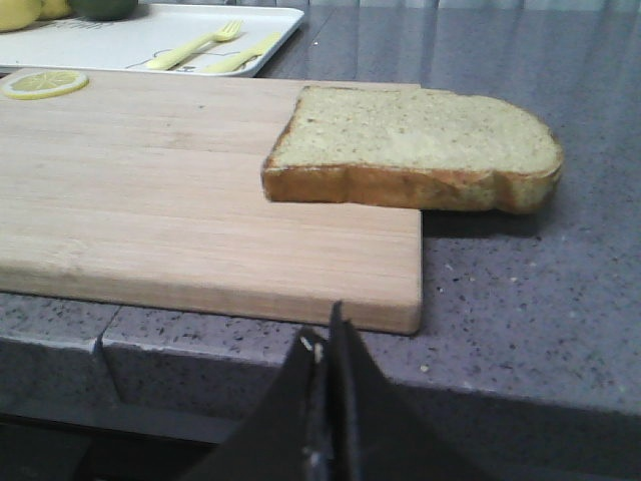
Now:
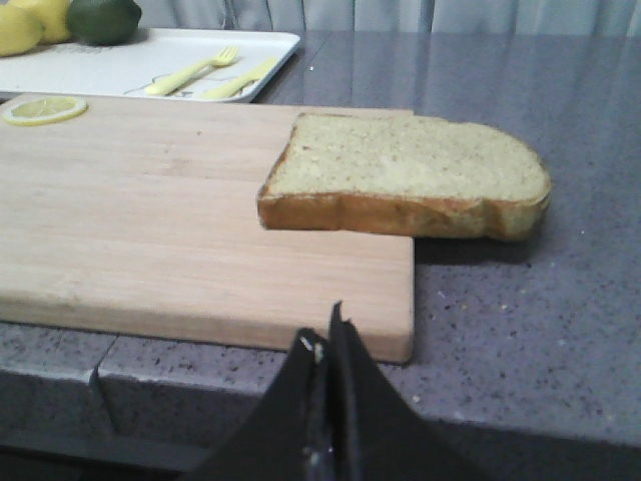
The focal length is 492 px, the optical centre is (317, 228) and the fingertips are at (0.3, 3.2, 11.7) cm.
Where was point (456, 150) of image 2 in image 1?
[465, 122]
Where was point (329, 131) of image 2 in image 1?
[334, 104]
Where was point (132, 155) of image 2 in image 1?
[134, 129]
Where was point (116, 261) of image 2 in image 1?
[119, 232]
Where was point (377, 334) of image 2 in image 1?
[384, 304]
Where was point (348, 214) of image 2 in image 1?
[354, 186]
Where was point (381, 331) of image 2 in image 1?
[388, 301]
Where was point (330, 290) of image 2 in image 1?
[336, 261]
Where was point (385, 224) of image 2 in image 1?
[392, 197]
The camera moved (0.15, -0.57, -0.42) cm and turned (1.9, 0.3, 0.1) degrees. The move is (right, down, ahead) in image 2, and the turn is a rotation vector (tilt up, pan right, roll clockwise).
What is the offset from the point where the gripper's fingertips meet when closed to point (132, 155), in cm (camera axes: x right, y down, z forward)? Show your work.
In image 1: (134, 129)
Lens distortion: small
Without the rotation = (134, 129) rotated by (-1.9, -0.3, -0.1) degrees = (132, 146)
Parallax in y = 146 - 155 = -9 px, too small to triangulate
Estimated depth ≈ 31.6 cm
Right of the camera = (x - centre x) × depth / focal length = (132 - 317) × 31.6 / 492 = -11.9 cm
Down from the camera = (y - centre y) × depth / focal length = (155 - 228) × 31.6 / 492 = -4.7 cm
From the fingertips = (right, down, depth) - fingertips = (-11.9, -4.7, 31.6) - (0.3, 3.2, 11.7) = (-12.2, -7.9, 19.9) cm
Is that point where the fingertips would close? no
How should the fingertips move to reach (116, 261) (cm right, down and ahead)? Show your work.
In image 1: (119, 232)
Lens distortion: small
Without the rotation = (119, 232) rotated by (-1.9, -0.3, -0.1) degrees = (116, 249)
Parallax in y = 249 - 261 = -12 px
Pixels from centre = 249 - 228 = 21 px
Depth = (focal length × move down - pixels from centre × move ahead) / parallax = (492 × (-0.57) - 21 × (-0.42)) / (-12) = (-280.44 - (-8.82)) / (-12) = -271.62 / (-12) = 22.6 cm
Right of the camera = (x - centre x) × depth / focal length = (116 - 317) × 22.6 / 492 = -9.2 cm
Down from the camera = (y - centre y) × depth / focal length = (261 - 228) × 22.6 / 492 = 1.5 cm
From the fingertips = (right, down, depth) - fingertips = (-9.2, 1.5, 22.6) - (0.3, 3.2, 11.7) = (-9.5, -1.7, 10.9) cm
Is that point where the fingertips would close? no
